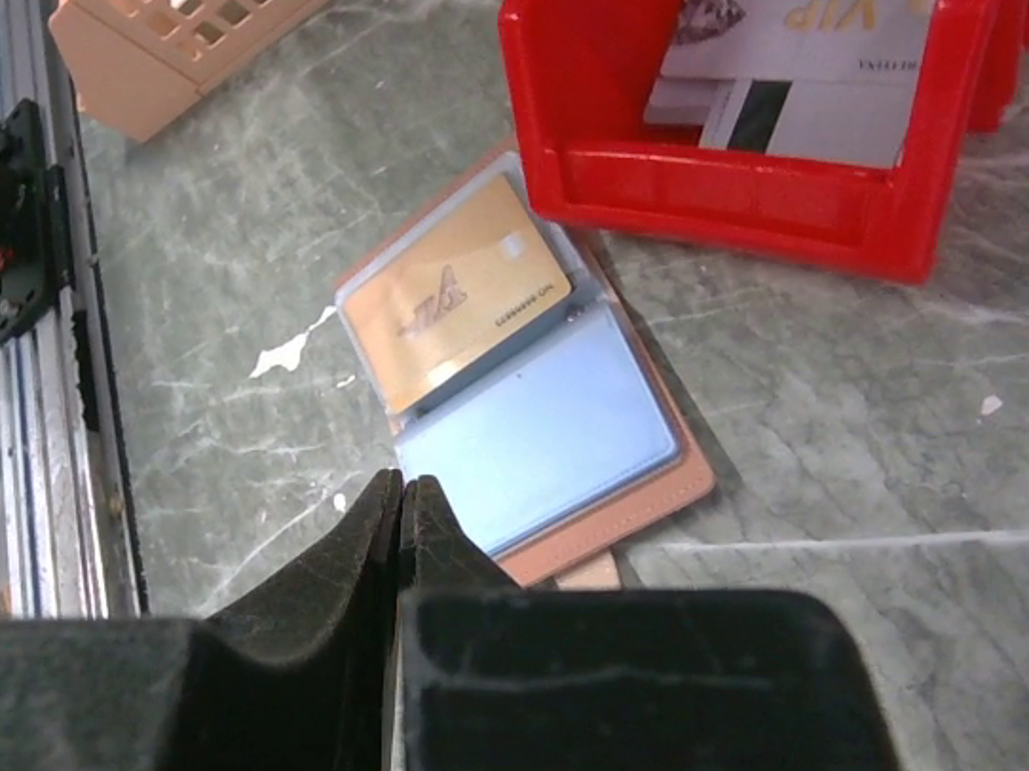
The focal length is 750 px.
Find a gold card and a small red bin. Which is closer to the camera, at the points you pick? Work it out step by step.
Gold card: at (483, 276), depth ≈ 27.5 cm
Small red bin: at (587, 10), depth ≈ 23.0 cm
Depths: 23.0 < 27.5
Closer: small red bin
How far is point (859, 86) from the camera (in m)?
0.226
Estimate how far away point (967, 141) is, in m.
0.209
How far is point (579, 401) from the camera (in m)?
0.247
